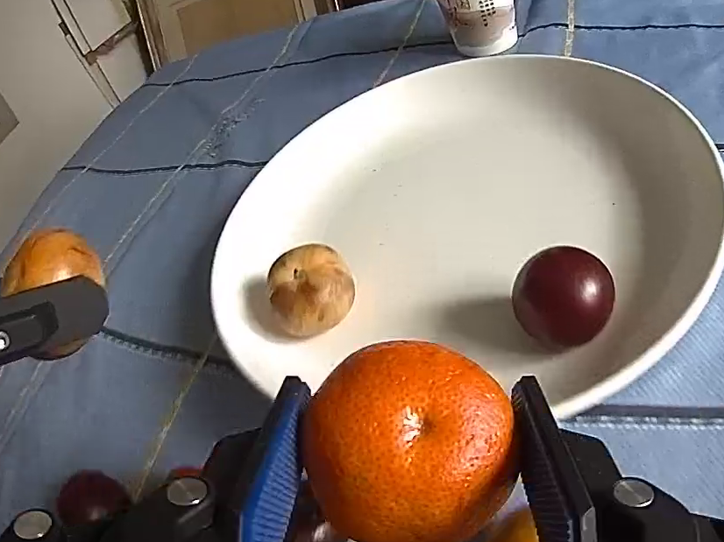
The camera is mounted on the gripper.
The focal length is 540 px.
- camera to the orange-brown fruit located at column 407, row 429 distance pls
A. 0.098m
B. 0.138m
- A
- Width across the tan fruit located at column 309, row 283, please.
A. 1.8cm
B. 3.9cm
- B
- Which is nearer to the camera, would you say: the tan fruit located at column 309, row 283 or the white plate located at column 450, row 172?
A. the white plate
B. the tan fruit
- B
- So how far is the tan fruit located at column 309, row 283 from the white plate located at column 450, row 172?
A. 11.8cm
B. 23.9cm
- A
